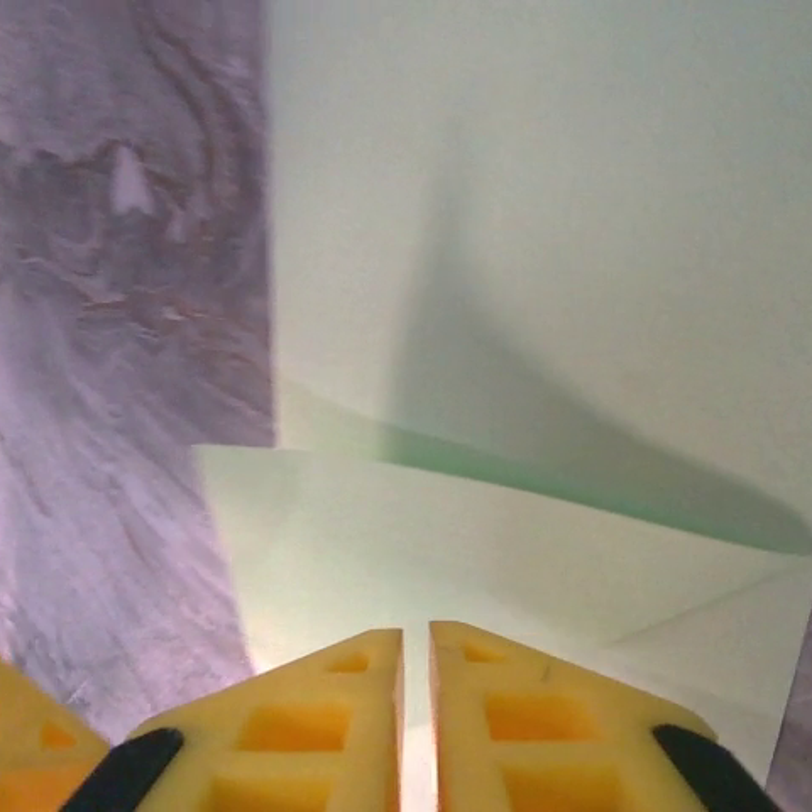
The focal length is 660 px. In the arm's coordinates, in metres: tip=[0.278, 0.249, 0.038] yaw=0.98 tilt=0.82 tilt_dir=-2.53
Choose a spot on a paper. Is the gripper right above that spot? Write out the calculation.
Paper: at (577, 254)
Spot straight below the gripper: (512, 602)
Error right in the image ~ 0.012 m
Error up in the image ~ 0.056 m
Image right, in the arm's axes = (cos(yaw), sin(yaw)) = (cos(0.98), sin(0.98)) = (0.557, 0.830)
Image up, in the arm's axes = (-sin(yaw), cos(yaw)) = (-0.830, 0.557)
Move = error right * image right + error up * image up = 0.012 * (0.557, 0.830) + 0.056 * (-0.830, 0.557) = (-0.040, 0.041) m
Goal = tip + move = (0.278, 0.249) + (-0.040, 0.041) = (0.238, 0.290) m
Length of the move = sqrt((-0.040)**2 + 0.041**2) = 0.057 m
Lined up (within 0.02 m)? 0.057 >= 0.02, so no
